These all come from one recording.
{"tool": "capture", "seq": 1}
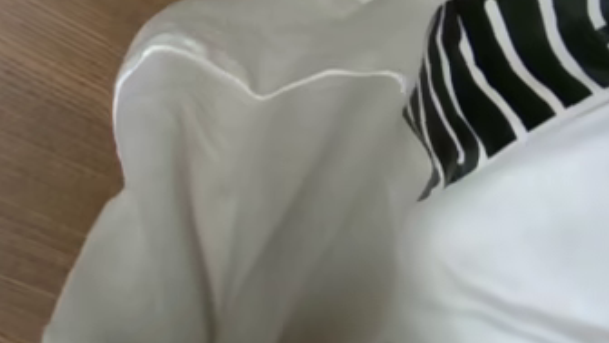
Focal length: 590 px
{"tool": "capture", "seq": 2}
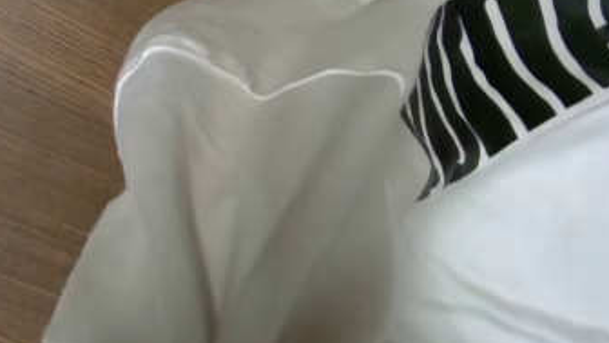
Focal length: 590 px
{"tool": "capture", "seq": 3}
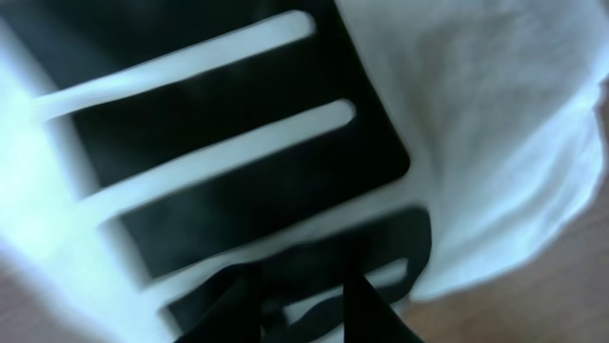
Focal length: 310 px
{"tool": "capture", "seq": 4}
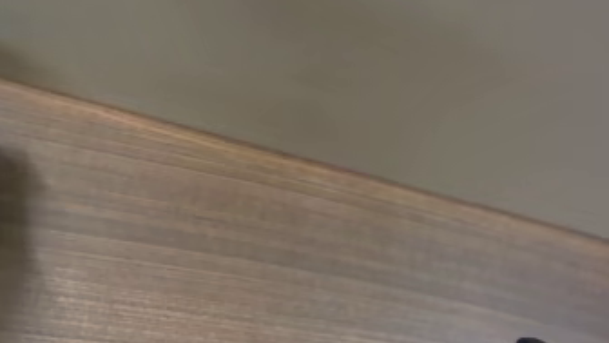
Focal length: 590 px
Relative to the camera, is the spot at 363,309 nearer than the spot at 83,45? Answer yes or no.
no
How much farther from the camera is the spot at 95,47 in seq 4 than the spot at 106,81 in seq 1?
10 cm
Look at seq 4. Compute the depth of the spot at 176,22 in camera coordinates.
35 cm
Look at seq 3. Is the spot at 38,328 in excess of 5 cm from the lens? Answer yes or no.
yes
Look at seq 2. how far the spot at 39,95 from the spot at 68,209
6 cm
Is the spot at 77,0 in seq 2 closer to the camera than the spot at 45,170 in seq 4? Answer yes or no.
yes
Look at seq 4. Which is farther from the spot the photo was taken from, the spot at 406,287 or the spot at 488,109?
the spot at 406,287
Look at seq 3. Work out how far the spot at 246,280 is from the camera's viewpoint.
8 cm
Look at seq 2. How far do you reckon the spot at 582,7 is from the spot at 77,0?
27 cm
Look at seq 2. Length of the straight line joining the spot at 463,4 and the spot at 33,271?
26 cm
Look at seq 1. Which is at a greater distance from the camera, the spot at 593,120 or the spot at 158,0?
the spot at 593,120
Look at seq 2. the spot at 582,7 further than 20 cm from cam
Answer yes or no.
yes
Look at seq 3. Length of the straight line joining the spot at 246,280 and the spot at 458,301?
19 cm
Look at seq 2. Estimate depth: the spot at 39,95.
28 cm
